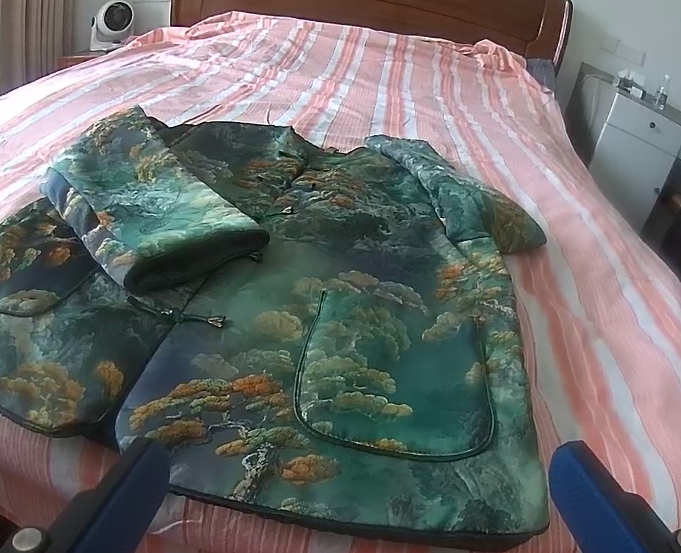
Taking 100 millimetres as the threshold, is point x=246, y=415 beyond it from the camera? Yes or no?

Yes.

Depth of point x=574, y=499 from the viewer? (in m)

Around 0.088 metres.

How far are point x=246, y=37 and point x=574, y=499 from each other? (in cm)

Around 176.3 centimetres.

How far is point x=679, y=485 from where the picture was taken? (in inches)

Around 10.2 inches.

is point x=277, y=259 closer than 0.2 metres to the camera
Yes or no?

No.

